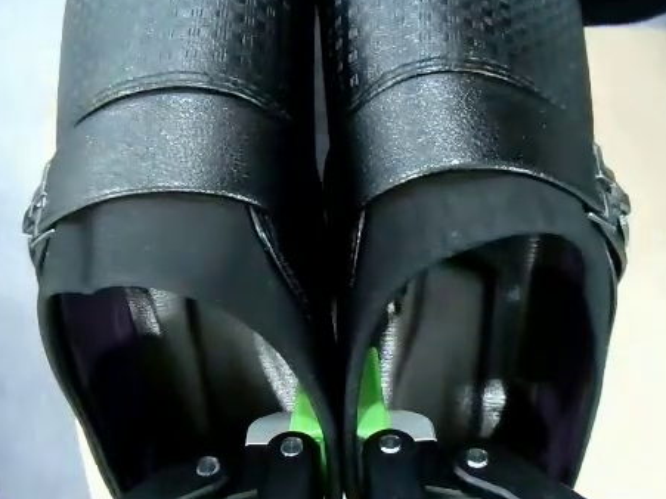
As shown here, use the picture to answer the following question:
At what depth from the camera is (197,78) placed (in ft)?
0.374

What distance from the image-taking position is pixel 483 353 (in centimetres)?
14.7

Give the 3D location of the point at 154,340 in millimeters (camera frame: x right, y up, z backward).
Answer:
(-49, -25, -141)

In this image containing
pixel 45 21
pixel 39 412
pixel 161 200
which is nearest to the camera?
pixel 161 200

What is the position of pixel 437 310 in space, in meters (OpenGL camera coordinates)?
(0.029, -0.017, -0.147)

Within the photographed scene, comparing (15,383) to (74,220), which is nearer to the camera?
(74,220)

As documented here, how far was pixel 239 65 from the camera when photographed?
118 millimetres

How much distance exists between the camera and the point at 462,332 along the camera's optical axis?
0.148 metres

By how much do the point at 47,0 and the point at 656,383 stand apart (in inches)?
67.33

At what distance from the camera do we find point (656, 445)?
316mm

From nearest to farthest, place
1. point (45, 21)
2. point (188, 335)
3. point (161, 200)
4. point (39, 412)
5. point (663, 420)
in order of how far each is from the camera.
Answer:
point (161, 200)
point (188, 335)
point (663, 420)
point (39, 412)
point (45, 21)

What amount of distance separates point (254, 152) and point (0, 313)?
1460 millimetres

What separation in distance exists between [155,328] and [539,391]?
0.107 metres

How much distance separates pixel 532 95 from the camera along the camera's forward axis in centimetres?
11.5

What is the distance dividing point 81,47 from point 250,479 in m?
0.112

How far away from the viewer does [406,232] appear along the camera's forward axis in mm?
108

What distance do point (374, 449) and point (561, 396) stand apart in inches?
2.14

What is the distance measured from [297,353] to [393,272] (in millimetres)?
26

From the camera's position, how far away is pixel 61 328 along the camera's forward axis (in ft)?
0.370

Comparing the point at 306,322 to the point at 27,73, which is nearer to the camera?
the point at 306,322

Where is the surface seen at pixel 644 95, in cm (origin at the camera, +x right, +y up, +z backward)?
(23.7, 11.7, -34.9)

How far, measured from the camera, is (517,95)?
11.4 centimetres

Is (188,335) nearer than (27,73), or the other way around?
(188,335)
